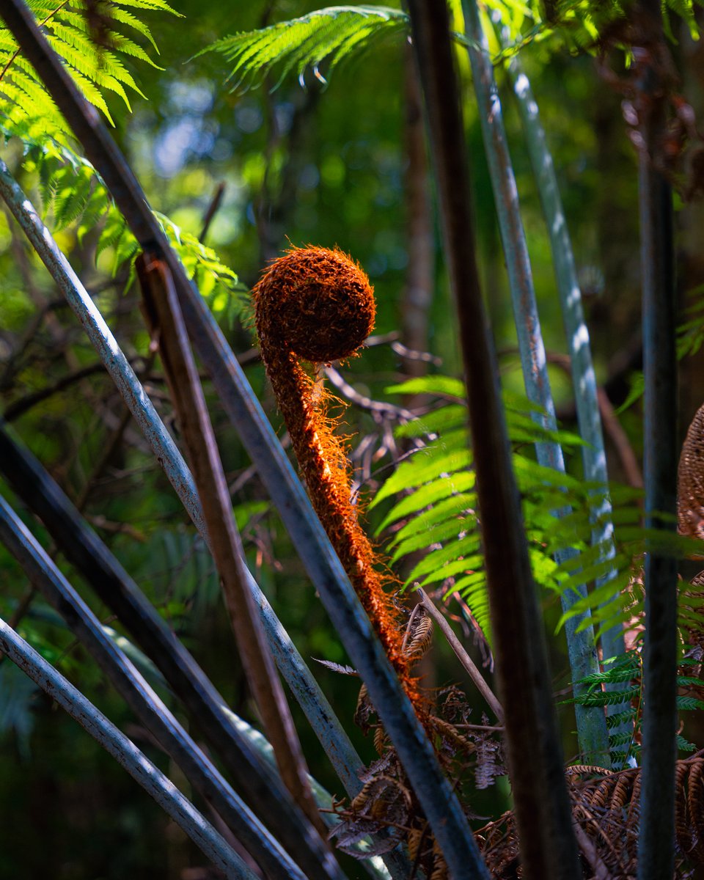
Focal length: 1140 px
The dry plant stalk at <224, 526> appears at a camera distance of 25.8 inches.
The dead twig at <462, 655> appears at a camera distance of 36.2 inches.
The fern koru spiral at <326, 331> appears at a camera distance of 31.3 inches.
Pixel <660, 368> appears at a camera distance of 25.7 inches.
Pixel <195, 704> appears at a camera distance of 25.6 inches.
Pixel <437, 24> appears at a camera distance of 23.9 inches.
